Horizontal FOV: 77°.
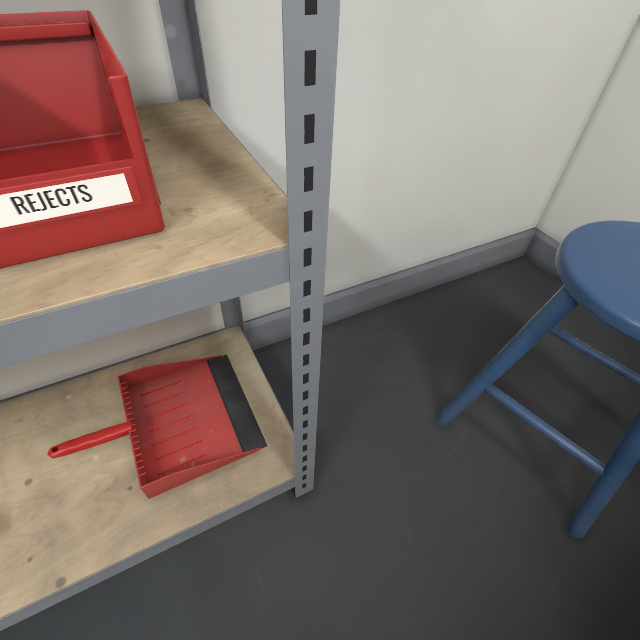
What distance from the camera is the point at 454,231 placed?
1.120 meters

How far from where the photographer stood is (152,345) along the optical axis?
2.916 feet

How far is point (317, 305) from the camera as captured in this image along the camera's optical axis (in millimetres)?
422

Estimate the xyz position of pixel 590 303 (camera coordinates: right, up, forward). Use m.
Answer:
(0.374, 0.023, 0.556)

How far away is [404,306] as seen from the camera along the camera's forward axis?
1.171m

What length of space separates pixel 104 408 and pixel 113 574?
29.5 cm

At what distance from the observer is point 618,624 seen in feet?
2.178

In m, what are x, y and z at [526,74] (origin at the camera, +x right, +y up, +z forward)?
(0.445, 0.529, 0.867)

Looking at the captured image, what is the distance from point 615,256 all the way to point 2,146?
82.9 cm

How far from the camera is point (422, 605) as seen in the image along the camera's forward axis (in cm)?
67.3

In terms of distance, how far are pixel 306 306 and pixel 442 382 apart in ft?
2.215

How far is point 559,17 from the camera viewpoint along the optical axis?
2.655 ft

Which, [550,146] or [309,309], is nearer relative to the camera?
[309,309]

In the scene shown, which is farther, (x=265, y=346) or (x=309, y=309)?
(x=265, y=346)

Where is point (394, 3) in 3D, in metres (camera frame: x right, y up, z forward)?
(0.120, 0.508, 0.646)

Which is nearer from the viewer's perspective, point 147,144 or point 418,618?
point 147,144

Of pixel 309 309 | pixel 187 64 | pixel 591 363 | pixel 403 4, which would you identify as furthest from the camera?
pixel 591 363

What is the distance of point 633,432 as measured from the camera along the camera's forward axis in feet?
2.018

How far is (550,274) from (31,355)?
1.386 meters

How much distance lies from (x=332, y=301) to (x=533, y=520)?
640mm

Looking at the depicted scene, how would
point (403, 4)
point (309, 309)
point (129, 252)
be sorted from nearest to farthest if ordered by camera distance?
point (129, 252) < point (309, 309) < point (403, 4)

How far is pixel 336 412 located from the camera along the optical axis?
0.921 meters

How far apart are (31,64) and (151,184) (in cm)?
24.1
